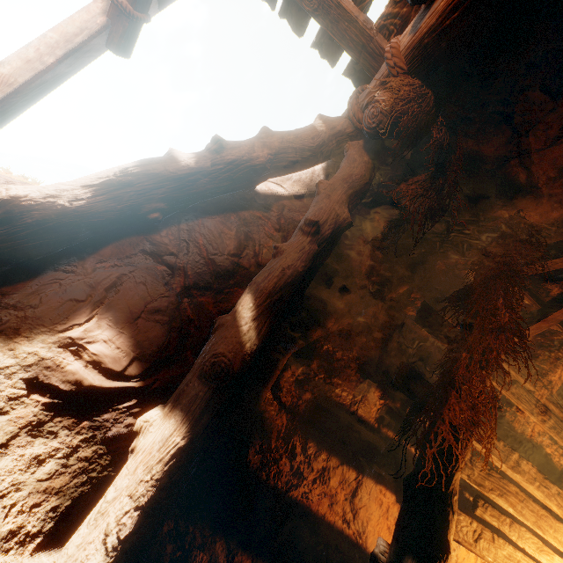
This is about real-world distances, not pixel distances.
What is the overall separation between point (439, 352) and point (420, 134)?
2.33 m

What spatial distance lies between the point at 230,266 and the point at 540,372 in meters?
3.80

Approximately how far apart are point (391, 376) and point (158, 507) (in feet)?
7.57

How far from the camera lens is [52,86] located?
2289mm

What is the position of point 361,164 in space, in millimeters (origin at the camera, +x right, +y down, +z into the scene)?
(792, -1168, 2799)

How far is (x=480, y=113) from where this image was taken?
8.30 feet

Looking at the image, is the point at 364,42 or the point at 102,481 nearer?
the point at 102,481

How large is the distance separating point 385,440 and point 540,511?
1739 millimetres

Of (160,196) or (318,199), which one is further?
(318,199)

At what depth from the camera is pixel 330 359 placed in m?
2.77

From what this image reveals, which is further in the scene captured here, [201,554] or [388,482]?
[388,482]

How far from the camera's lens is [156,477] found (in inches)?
61.6

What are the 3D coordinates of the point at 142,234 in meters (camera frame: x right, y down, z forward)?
(-1.09, -0.37, 2.21)

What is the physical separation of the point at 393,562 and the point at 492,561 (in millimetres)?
1311

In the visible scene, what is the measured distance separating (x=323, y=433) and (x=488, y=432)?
51.1 inches

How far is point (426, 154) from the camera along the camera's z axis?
117 inches

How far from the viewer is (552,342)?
3348 mm

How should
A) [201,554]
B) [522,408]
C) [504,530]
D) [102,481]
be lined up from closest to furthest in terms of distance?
[102,481] < [201,554] < [504,530] < [522,408]

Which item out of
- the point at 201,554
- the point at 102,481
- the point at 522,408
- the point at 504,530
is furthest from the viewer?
the point at 522,408

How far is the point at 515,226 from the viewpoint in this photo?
3.02 meters

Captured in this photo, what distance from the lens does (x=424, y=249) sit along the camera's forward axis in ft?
10.4

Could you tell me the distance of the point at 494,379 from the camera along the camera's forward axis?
306cm

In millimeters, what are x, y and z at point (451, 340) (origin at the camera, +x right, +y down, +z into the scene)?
(1663, 580, 2750)
